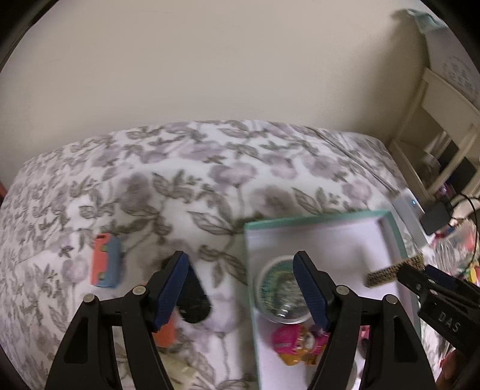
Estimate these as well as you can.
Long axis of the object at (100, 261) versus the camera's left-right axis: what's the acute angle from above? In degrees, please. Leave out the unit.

83

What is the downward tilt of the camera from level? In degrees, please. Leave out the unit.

54

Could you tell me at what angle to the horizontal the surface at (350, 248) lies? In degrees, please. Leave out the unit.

0

